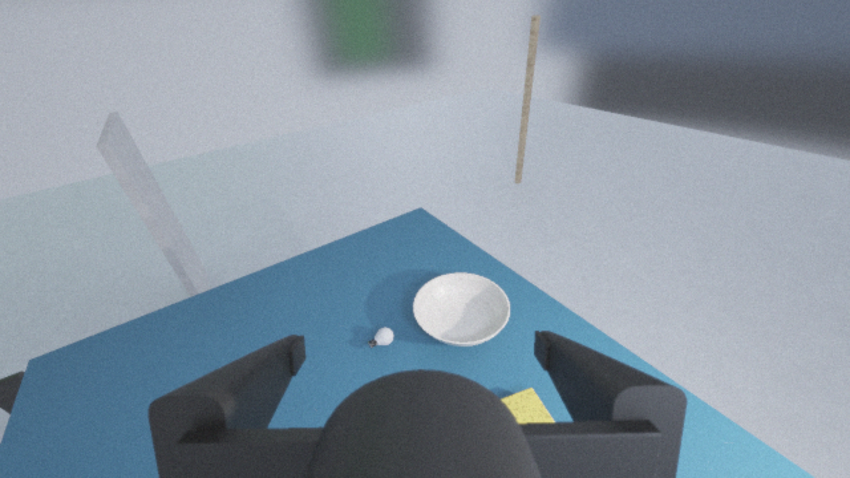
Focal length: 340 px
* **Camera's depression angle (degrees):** 35
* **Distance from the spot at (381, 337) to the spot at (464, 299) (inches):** 7
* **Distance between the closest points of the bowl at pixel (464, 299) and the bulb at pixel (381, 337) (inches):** 2
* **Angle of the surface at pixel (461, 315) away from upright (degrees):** 90
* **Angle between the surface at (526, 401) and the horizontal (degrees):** 0
